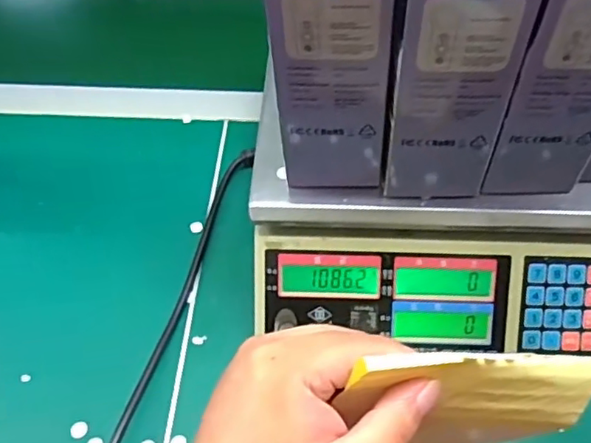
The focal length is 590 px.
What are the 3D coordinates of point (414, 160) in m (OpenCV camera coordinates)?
(0.104, -0.053, 0.506)

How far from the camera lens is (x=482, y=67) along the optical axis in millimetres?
307

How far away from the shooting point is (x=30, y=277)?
0.514 meters

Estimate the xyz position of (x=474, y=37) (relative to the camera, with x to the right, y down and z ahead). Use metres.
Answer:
(0.091, -0.093, 0.291)

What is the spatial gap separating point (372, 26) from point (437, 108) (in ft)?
0.211

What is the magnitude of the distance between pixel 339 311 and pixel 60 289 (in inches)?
9.74

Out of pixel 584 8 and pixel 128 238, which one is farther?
pixel 128 238

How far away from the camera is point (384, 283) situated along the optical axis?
1.378ft

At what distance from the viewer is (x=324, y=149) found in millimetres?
404

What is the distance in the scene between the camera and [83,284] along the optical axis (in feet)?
1.742

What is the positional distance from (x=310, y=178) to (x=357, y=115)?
0.231ft

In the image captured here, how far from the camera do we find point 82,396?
19.05 inches

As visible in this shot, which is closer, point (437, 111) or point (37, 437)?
point (437, 111)

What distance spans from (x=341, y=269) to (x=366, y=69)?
0.517 feet

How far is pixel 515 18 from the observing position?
279 millimetres

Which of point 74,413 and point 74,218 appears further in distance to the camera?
point 74,218

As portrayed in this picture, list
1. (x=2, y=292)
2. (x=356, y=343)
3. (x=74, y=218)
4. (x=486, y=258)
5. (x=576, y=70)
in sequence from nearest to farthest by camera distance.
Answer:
(x=356, y=343) → (x=576, y=70) → (x=486, y=258) → (x=2, y=292) → (x=74, y=218)

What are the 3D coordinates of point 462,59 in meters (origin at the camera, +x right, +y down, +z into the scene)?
(0.088, -0.085, 0.303)

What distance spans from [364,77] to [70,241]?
33.2cm

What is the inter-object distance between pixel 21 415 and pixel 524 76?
1.350ft

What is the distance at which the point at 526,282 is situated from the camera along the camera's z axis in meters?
0.410

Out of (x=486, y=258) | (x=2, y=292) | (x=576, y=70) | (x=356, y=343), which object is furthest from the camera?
(x=2, y=292)

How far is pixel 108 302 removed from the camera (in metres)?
0.534
